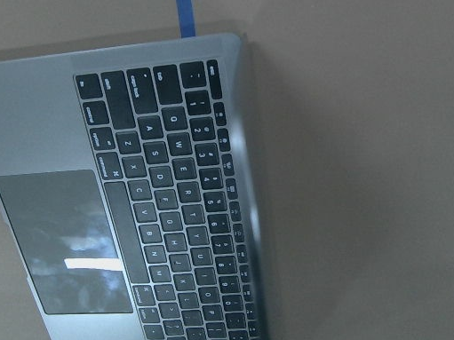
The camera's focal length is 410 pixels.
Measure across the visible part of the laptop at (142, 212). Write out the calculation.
Actual size ≈ 20.2 cm
Endpoints: (8, 224), (255, 203)
Size in pixels = √((255 − 8)² + (224 − 203)²) = 248 px
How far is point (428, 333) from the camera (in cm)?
34.4
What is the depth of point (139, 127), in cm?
28.8
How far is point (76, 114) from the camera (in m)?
0.291
